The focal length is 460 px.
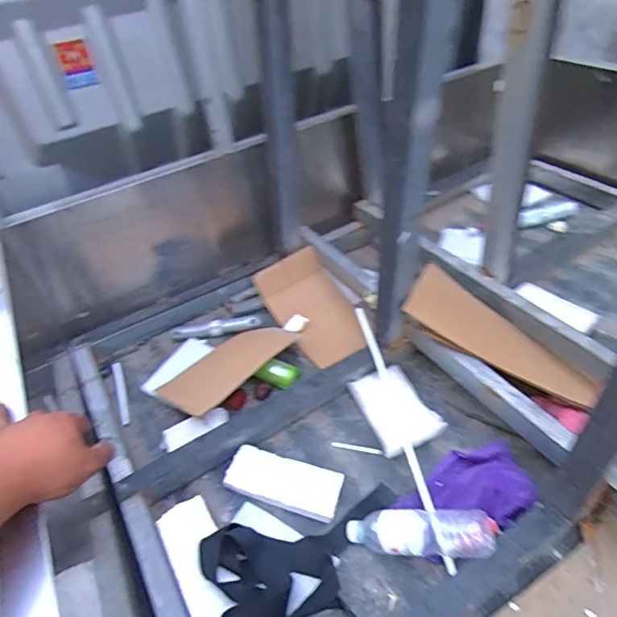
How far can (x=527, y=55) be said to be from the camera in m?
0.725

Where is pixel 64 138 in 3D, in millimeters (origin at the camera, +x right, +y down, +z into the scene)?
(-513, -357, 977)

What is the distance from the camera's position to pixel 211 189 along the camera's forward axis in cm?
111.3

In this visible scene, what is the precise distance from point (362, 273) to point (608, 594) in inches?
28.86

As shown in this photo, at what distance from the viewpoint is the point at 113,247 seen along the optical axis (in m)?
1.074

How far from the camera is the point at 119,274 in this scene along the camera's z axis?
1110mm

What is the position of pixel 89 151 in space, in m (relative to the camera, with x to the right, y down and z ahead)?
(-0.483, -0.347, 1.022)

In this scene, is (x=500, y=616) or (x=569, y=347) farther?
(x=569, y=347)

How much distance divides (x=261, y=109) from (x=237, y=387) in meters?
0.601

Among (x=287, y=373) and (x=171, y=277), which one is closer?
(x=287, y=373)

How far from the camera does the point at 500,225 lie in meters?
0.937

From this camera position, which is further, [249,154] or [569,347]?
[249,154]

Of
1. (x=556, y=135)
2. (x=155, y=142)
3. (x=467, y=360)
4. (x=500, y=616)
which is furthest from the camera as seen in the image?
(x=556, y=135)

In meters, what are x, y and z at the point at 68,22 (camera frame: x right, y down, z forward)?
(-0.476, -0.569, 0.922)

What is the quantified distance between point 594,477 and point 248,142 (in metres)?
0.924

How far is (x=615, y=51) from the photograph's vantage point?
209.4 cm

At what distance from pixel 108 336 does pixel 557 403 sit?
93.9cm

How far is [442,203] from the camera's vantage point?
4.513 feet

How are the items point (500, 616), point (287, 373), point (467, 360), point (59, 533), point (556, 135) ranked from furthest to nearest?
point (556, 135) > point (287, 373) > point (467, 360) > point (59, 533) > point (500, 616)

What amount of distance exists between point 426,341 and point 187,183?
63.7 cm

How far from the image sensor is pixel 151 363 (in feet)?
3.501

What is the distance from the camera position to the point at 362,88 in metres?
1.089

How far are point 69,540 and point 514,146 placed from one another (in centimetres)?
98.5
